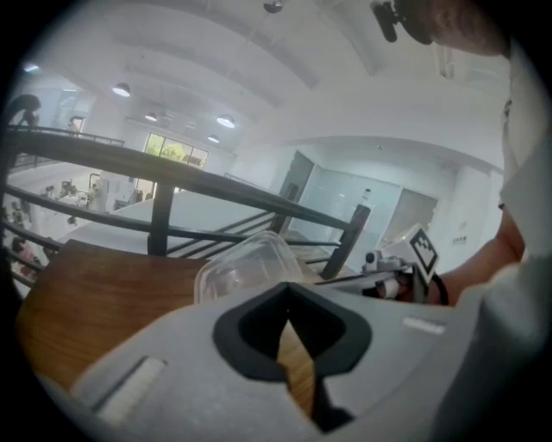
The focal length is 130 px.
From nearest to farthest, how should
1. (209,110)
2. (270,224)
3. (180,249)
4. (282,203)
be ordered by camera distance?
(282,203), (180,249), (270,224), (209,110)

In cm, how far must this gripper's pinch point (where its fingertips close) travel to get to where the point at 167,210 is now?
54.9

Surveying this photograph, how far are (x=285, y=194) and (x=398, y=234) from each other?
3.263 metres

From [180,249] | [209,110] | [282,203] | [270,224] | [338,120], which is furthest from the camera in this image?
[209,110]

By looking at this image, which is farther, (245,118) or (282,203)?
(245,118)

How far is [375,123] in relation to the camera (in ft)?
4.878

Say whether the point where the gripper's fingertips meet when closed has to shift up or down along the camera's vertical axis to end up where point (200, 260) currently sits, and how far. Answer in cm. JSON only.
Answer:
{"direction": "down", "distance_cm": 10.9}

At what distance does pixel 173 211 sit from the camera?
155.6 cm

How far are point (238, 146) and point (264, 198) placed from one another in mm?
5706

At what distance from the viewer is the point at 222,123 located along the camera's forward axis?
3097 millimetres

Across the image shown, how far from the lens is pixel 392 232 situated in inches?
120.12

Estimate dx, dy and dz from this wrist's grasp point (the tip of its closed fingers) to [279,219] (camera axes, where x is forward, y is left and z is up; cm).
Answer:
(299.3, 9.4, 8.1)

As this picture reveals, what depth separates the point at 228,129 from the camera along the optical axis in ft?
15.930

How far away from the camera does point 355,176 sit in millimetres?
3827

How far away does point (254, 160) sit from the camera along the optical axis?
4.423 metres

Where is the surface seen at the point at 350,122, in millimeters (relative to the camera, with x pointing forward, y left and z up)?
(1789, -1152, 1702)

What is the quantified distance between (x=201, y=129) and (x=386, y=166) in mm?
7176

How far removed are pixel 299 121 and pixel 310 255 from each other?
344.2 centimetres

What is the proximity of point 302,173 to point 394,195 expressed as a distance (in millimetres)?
2994

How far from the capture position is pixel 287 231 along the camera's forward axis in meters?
4.738

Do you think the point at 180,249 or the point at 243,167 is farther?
the point at 243,167

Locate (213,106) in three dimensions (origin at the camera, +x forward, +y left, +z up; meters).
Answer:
(3.818, 2.768, 4.524)

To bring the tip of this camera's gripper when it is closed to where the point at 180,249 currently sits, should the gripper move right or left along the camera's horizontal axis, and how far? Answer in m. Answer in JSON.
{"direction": "left", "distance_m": 1.393}

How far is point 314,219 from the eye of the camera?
3.215 feet

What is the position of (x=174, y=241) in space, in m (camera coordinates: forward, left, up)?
(1.558, 1.571, -0.295)

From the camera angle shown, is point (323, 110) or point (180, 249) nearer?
point (180, 249)

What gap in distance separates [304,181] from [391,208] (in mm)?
2936
